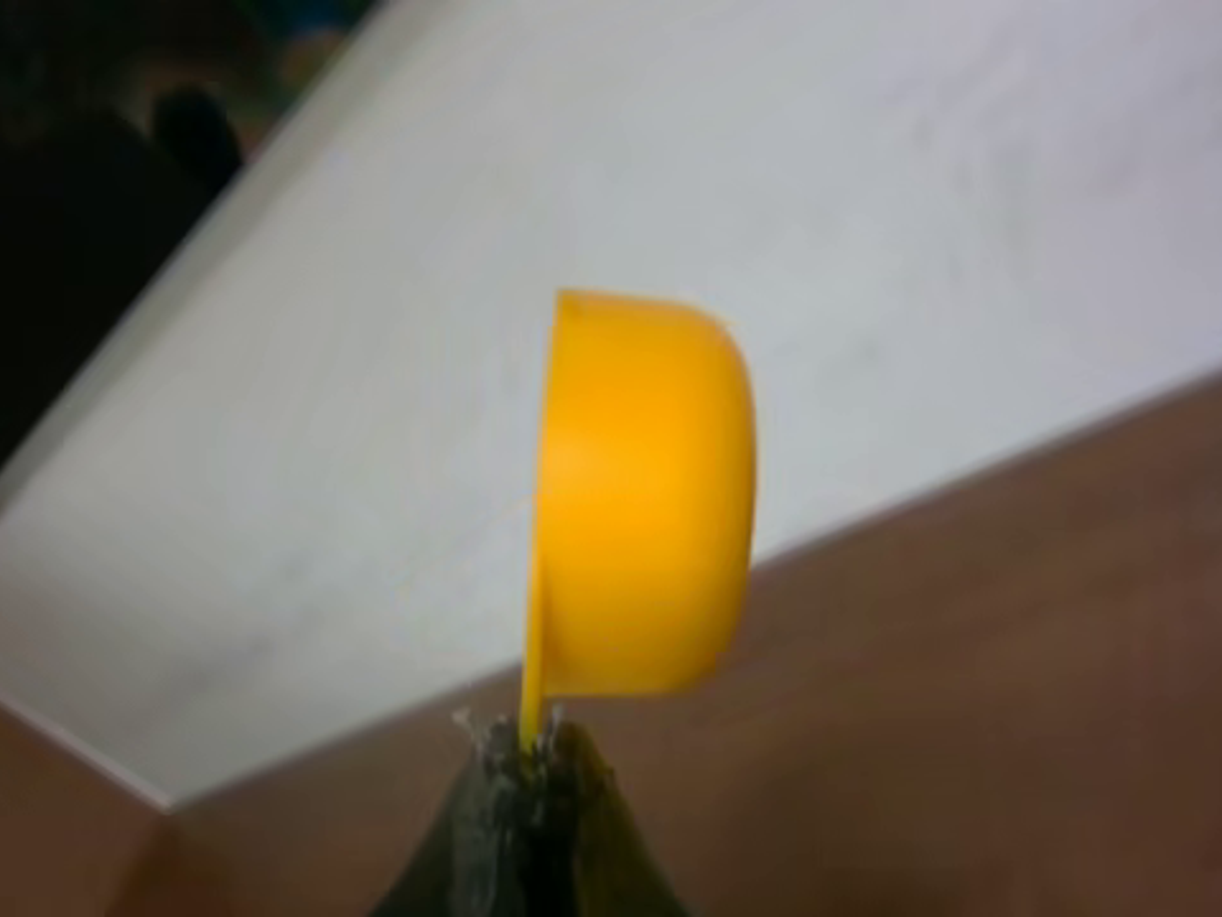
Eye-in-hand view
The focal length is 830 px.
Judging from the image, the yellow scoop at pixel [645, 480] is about 5.0 centimeters long.
